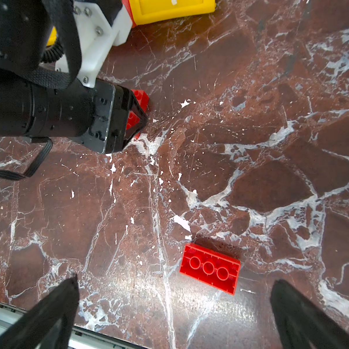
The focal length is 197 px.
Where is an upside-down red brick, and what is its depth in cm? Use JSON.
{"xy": [210, 269], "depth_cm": 22.5}
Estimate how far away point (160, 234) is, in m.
0.269
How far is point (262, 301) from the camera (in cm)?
22.2
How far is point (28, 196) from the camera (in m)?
0.352
